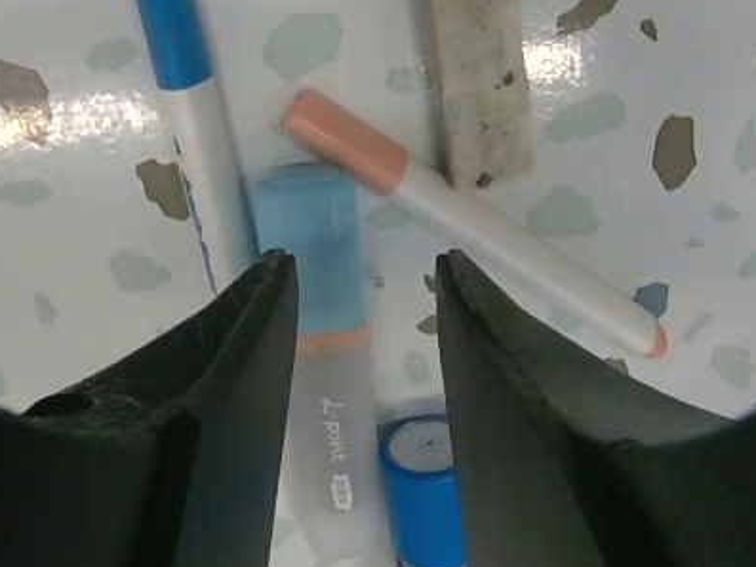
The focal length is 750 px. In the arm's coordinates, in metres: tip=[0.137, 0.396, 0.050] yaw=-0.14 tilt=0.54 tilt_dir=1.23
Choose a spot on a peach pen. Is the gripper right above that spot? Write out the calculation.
Peach pen: pixel (318, 122)
Spot straight below the gripper: (349, 211)
Error right in the image ≈ -0.006 m
Error up in the image ≈ 0.020 m
Image right, in the arm's axes = (cos(yaw), sin(yaw)) = (cos(-0.14), sin(-0.14)) = (0.990, -0.140)
Image up, in the arm's axes = (-sin(yaw), cos(yaw)) = (0.140, 0.990)
Move = error right × image right + error up × image up = -0.006 × (0.990, -0.140) + 0.020 × (0.140, 0.990) = (-0.003, 0.021) m
New position = tip + move = (0.137, 0.396) + (-0.003, 0.021) = (0.134, 0.417) m
Distance to move = √((-0.003)² + 0.021²) = 0.021 m
Lined up (within 0.02 m)? 0.021 ≥ 0.02, so no
